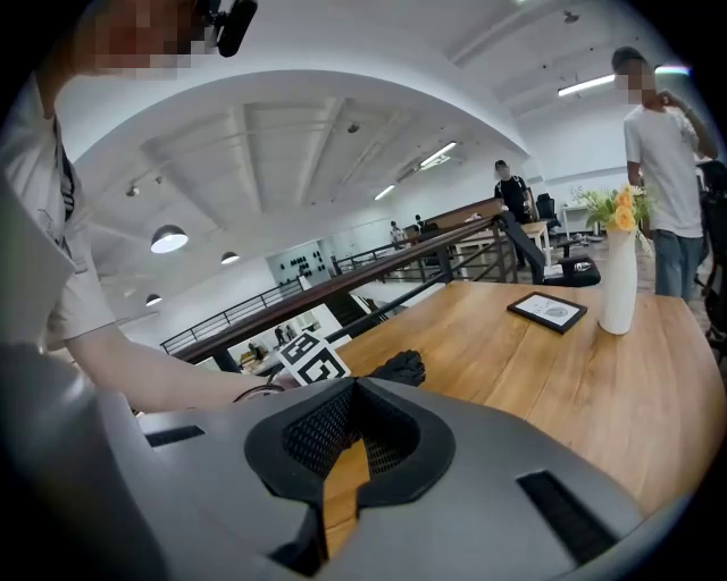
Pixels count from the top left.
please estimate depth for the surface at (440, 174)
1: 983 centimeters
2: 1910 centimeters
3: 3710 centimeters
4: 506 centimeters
4: 506 centimeters
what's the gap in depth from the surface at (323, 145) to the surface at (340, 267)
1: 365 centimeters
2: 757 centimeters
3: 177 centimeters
1: 365 centimeters
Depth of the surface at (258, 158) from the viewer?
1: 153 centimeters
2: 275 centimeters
2: 275 centimeters
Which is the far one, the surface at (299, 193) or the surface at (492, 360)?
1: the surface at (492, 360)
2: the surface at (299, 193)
2: the surface at (299, 193)
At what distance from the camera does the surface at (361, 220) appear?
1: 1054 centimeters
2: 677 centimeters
2: 677 centimeters
